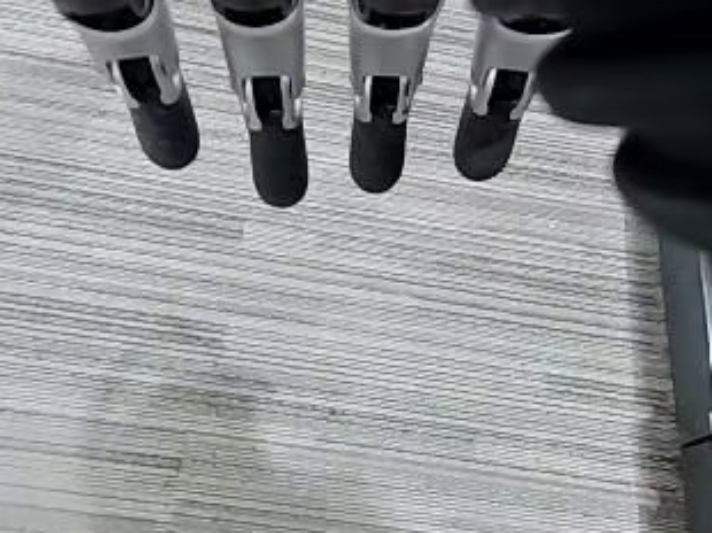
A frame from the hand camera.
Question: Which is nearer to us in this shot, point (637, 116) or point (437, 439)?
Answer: point (637, 116)

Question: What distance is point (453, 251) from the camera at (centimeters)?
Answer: 64.0 cm

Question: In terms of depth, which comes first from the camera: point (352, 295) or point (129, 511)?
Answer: point (129, 511)

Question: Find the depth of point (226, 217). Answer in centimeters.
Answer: 61.4 cm

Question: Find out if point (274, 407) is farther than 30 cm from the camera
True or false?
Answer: true

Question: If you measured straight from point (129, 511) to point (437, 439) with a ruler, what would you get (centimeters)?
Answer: 24.3 cm

